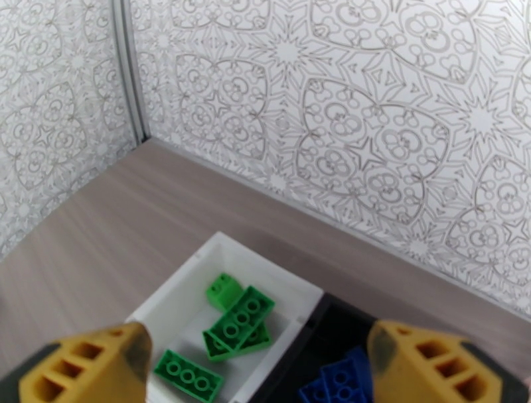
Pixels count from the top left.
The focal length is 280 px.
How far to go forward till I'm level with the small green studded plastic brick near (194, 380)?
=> Close to 5.8 centimeters.
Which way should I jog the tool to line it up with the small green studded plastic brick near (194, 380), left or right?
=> Easy: left.
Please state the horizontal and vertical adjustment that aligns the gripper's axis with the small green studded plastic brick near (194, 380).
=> You'd move 6.7 centimeters to the left and 16.3 centimeters down.
